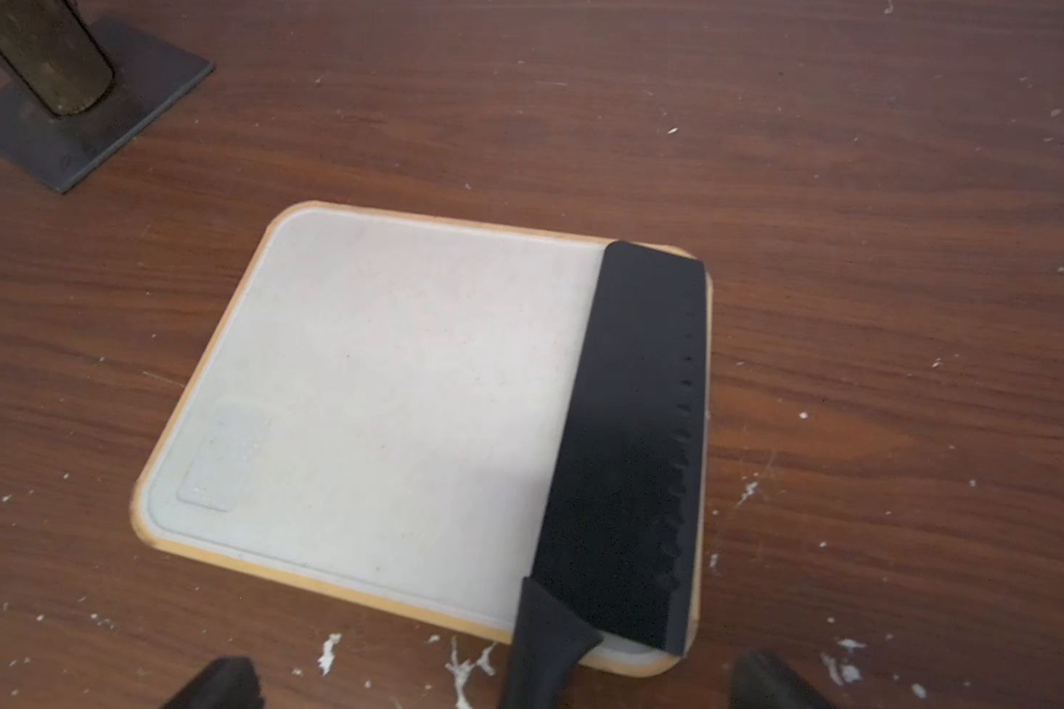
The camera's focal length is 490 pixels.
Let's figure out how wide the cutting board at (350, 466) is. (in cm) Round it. 20
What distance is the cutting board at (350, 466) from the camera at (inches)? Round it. 9
